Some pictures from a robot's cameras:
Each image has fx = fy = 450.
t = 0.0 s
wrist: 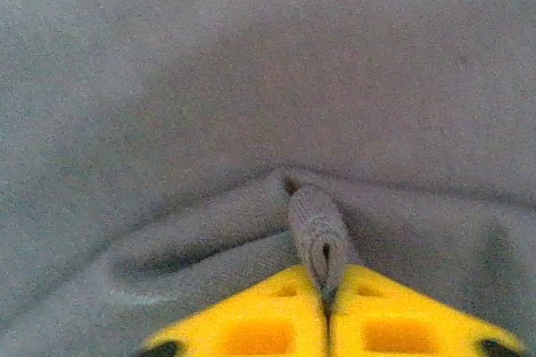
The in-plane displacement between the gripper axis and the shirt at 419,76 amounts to 0.02 meters to the right and 0.03 meters up.
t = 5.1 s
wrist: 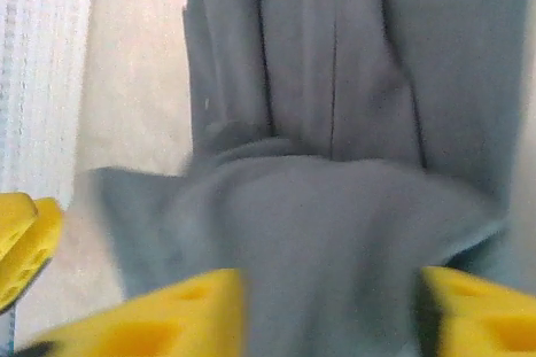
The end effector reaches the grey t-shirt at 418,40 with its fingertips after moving 0.05 meters to the right, 0.01 meters up and 0.15 meters forward.
